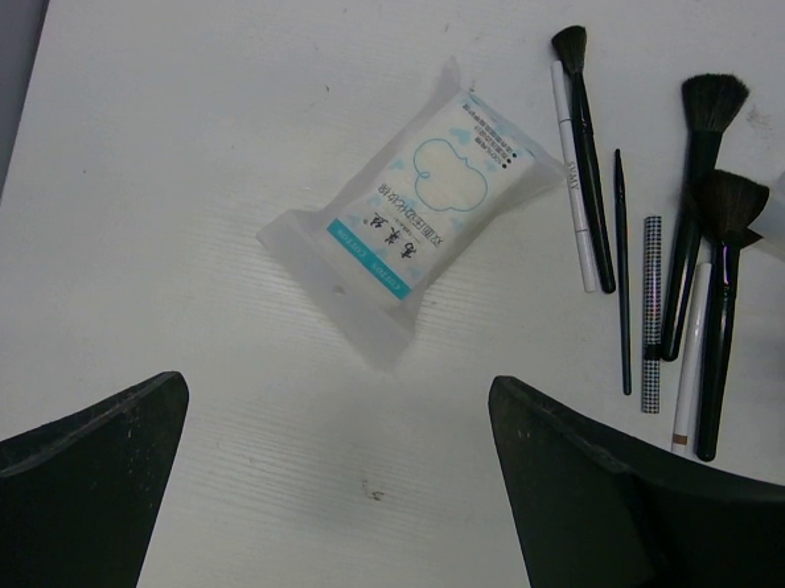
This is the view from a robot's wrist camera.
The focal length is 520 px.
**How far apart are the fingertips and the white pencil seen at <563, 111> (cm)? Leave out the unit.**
28.2

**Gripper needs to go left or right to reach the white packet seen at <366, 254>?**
right

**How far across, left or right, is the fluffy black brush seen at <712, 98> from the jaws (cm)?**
23.4 to the right

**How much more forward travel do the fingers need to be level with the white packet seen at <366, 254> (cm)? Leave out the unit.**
14.2

